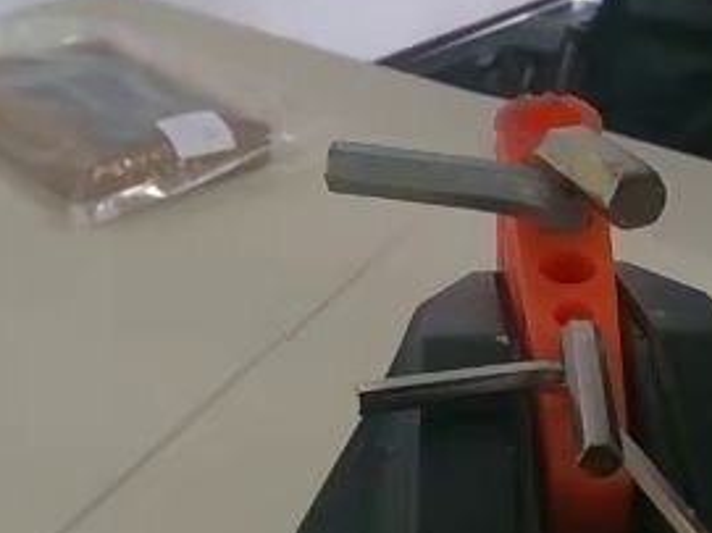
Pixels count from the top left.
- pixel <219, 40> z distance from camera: 0.811 m
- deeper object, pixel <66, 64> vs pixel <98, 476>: pixel <66, 64>
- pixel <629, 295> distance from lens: 0.080 m
